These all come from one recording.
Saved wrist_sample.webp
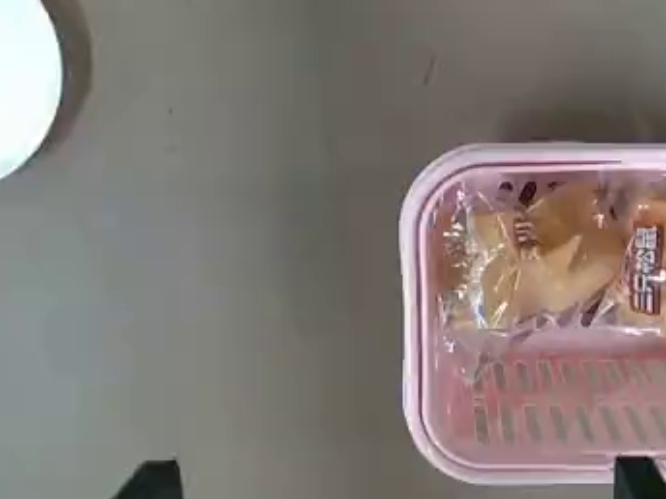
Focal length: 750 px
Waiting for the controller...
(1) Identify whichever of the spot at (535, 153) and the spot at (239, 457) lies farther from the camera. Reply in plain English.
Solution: Checking the spot at (535, 153) against the spot at (239, 457), the farther from the camera turns out to be the spot at (239, 457).
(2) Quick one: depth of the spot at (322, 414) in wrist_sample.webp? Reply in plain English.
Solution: The depth of the spot at (322, 414) in wrist_sample.webp is 61.6 centimeters.
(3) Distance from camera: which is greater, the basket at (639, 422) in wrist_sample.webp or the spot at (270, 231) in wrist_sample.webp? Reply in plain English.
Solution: Of the basket at (639, 422) in wrist_sample.webp and the spot at (270, 231) in wrist_sample.webp, the one farther from the camera is the spot at (270, 231) in wrist_sample.webp.
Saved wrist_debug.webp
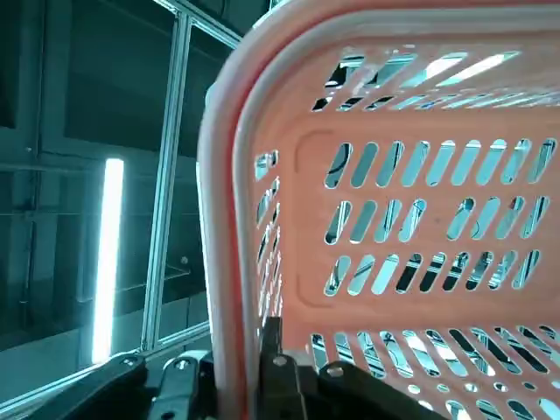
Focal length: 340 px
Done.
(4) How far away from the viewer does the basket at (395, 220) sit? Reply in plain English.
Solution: From the viewpoint of this photo, the basket at (395, 220) is 24.3 centimeters away.
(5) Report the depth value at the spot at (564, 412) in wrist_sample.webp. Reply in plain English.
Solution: The depth of the spot at (564, 412) in wrist_sample.webp is 48.8 centimeters.
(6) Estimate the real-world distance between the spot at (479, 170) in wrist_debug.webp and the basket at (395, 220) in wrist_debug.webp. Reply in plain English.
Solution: The direct distance between the spot at (479, 170) in wrist_debug.webp and the basket at (395, 220) in wrist_debug.webp works out to 6.7 centimeters.
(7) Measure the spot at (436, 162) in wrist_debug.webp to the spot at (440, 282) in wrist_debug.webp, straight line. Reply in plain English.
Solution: The spot at (436, 162) in wrist_debug.webp and the spot at (440, 282) in wrist_debug.webp sit about 9.0 centimeters from each other.
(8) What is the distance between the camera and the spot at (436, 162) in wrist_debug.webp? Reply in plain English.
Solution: The spot at (436, 162) in wrist_debug.webp appears at a camera distance of 23.2 centimeters.
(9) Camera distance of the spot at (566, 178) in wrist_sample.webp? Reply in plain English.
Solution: The scene depth at the spot at (566, 178) in wrist_sample.webp is 50.5 centimeters.
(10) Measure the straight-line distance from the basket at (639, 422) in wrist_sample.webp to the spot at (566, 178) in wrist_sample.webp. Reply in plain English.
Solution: The real-world distance between the basket at (639, 422) in wrist_sample.webp and the spot at (566, 178) in wrist_sample.webp is approximately 17.0 centimeters.
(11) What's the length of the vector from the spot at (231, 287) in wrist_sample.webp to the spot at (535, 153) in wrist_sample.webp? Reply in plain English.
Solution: The spot at (231, 287) in wrist_sample.webp and the spot at (535, 153) in wrist_sample.webp sit about 29.0 centimeters from each other.
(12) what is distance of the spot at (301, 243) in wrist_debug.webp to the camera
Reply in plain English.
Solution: The camera's distance to the spot at (301, 243) in wrist_debug.webp comes out to 24.9 centimeters.
